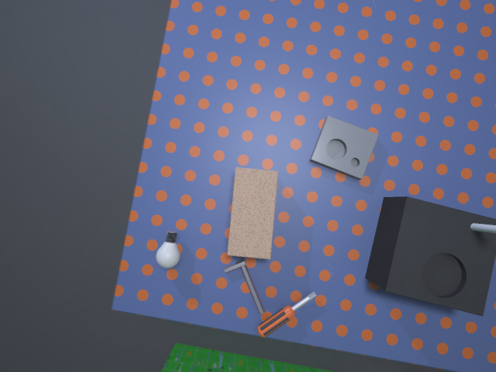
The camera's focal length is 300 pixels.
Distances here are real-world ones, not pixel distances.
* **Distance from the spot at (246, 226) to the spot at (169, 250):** 10.0 cm
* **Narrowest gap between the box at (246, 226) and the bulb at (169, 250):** 6.1 cm
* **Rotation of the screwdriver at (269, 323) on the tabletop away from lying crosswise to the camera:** 34 deg
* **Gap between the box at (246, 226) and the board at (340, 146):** 4.8 cm
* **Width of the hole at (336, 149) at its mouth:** 2.7 cm
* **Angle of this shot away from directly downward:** 3 deg
